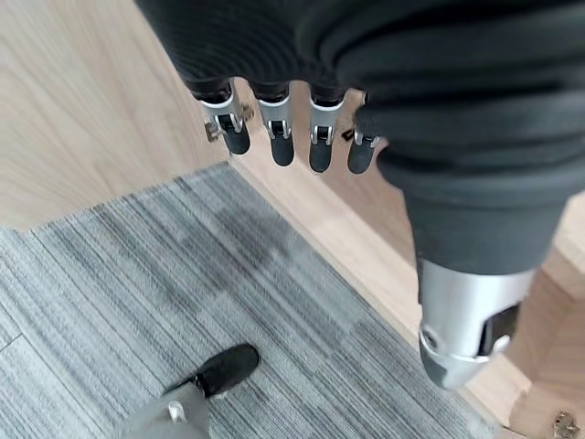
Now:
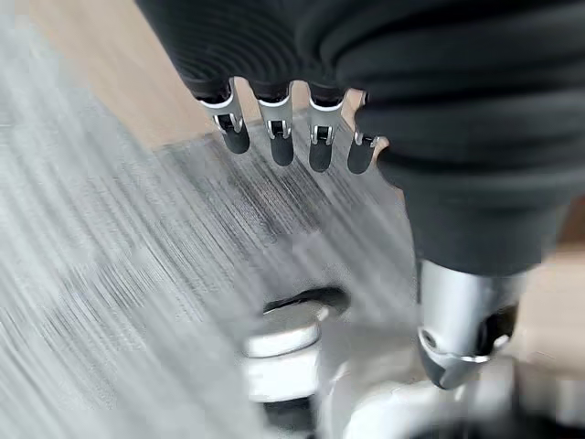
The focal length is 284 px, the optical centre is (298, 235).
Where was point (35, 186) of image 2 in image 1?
out of view
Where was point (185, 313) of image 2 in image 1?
[72, 419]
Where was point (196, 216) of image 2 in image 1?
[73, 304]
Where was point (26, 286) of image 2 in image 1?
out of view
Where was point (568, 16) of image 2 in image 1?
on the gripper
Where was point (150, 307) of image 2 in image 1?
[29, 422]
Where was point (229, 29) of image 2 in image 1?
on the gripper
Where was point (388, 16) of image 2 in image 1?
on the gripper
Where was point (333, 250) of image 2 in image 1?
[234, 304]
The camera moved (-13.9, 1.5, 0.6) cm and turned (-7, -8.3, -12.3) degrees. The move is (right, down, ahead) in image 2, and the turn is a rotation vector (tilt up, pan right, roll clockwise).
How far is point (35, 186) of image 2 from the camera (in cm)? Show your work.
In image 1: out of view, so can't triangulate
Depth: about 58.6 cm
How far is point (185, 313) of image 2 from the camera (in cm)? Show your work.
In image 1: (72, 419)
Lens distortion: small
With the camera's turn undone = (72, 419) rotated by (7, 8.3, 12.3) degrees = (118, 319)
Shift in x = 118 - 185 = -67 px
Pixels from centre = 118 - 298 = -180 px
Depth = (focal length * move right - pixels from centre * move ahead) / shift = (284 * (-13.9) - (-180) * 0.6) / (-67) = (-3947.6 - (-108)) / (-67) = -3839.6 / (-67) = 57.3 cm
